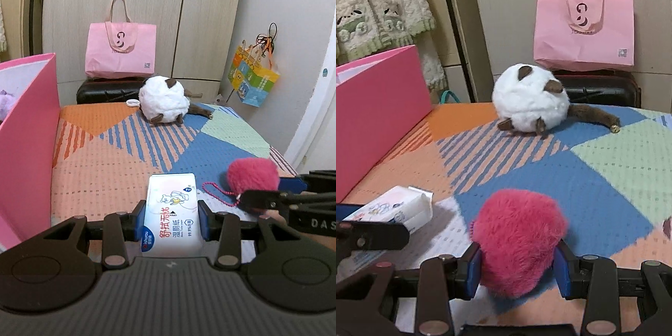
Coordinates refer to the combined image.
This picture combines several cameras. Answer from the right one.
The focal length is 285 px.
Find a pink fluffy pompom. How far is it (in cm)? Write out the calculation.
Location: (520, 241)
Edge pixels: (484, 286), (543, 194)
Size in the image = sqrt((543 - 484)^2 + (286 - 194)^2) = 109 px
Actual size: about 5.5 cm
Depth = focal length * actual size / size in the image = 285 * 5.5 / 109 = 14.4 cm
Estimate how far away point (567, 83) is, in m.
0.82
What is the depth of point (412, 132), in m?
0.38
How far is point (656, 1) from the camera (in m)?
0.71
